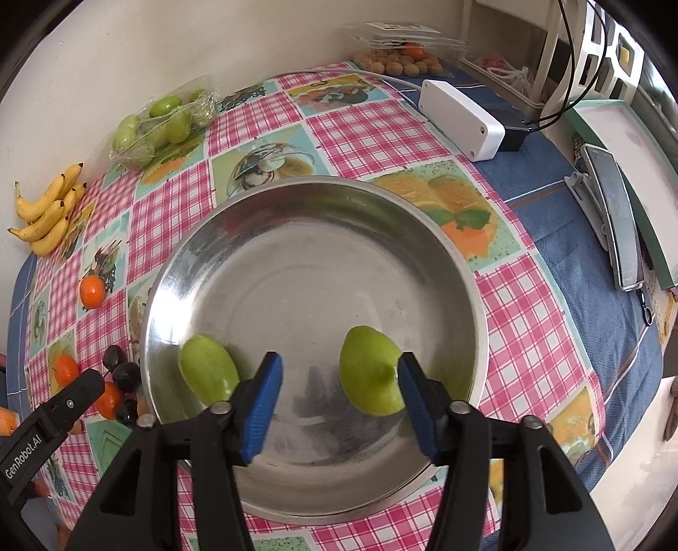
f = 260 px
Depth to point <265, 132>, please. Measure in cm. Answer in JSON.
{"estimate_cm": 25.6}

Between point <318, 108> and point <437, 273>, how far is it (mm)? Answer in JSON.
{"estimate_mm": 255}

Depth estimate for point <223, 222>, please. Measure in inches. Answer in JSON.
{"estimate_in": 7.2}

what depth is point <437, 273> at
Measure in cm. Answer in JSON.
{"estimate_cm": 16.0}

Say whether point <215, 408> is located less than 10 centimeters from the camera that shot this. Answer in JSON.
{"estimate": true}

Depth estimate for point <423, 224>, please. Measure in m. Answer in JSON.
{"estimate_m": 0.158}

